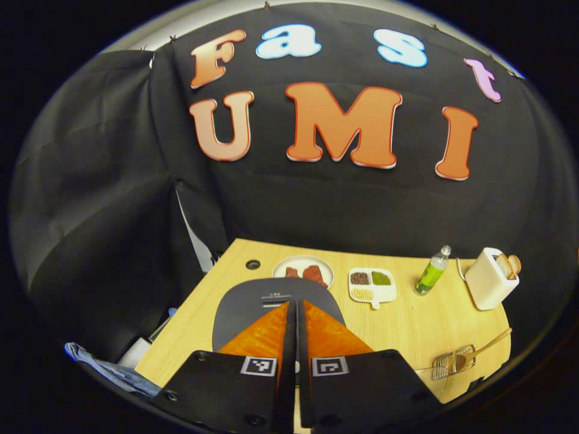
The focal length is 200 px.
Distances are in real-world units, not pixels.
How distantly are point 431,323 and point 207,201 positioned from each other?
1.176 meters

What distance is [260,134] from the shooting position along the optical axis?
62.3 centimetres

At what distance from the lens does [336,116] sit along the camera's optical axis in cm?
50.2

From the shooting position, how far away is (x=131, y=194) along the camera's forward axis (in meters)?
0.637

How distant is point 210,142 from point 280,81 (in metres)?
0.405

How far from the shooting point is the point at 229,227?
1.003 meters

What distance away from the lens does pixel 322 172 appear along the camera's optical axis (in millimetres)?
630

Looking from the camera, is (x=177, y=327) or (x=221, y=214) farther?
(x=221, y=214)

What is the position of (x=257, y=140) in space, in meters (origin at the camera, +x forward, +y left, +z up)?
(0.639, 0.115, 0.312)

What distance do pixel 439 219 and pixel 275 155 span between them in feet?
2.198

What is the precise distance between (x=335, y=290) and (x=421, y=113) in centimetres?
70.9

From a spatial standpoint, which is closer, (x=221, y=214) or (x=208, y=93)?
(x=208, y=93)

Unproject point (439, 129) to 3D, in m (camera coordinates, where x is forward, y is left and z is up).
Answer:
(0.417, -0.480, 0.322)

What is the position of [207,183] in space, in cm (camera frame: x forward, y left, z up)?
(91.2, 42.3, 19.5)

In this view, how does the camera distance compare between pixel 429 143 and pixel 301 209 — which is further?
pixel 301 209

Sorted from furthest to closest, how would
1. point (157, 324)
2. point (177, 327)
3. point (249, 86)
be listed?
1. point (157, 324)
2. point (249, 86)
3. point (177, 327)

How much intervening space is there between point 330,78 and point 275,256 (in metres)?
0.770

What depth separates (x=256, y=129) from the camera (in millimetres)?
616

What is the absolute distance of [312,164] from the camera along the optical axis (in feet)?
2.042

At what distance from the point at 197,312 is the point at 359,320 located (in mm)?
488

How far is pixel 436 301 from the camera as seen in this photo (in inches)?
17.93

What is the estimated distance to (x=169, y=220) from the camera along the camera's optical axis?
0.952 meters

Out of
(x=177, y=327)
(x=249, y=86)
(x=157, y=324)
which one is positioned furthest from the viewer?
(x=157, y=324)
